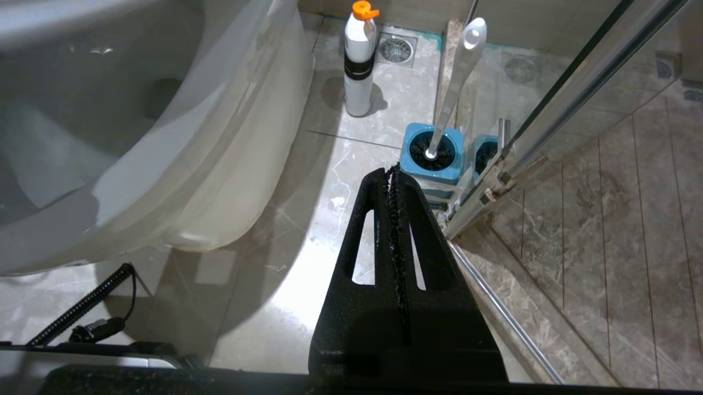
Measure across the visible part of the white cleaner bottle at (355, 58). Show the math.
Actual size ≈ 5.8 cm
Edge pixels: (344, 57), (374, 60)
Apparent size = √((374 − 344)² + (60 − 57)²) = 30 px
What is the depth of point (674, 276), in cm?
65.6
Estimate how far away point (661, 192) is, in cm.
72.6
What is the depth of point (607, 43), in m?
0.235
